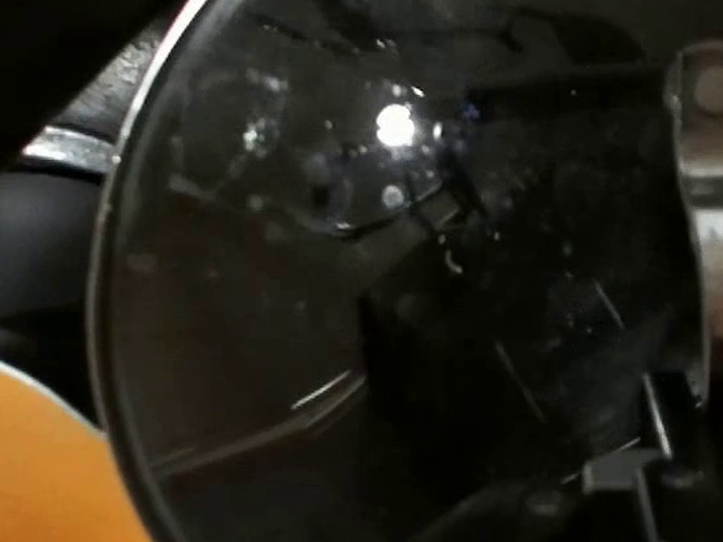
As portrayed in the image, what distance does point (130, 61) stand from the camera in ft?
1.13

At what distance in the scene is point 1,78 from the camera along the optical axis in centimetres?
20.0

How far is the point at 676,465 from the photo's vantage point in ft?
0.40

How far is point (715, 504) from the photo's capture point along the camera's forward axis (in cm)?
11.3

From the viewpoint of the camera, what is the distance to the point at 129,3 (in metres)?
0.28

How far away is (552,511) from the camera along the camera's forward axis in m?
0.11

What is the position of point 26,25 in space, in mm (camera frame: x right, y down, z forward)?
(-66, -49, 213)

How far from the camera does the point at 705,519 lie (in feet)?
0.36

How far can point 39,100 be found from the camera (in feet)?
0.73

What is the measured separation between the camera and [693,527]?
0.11 m
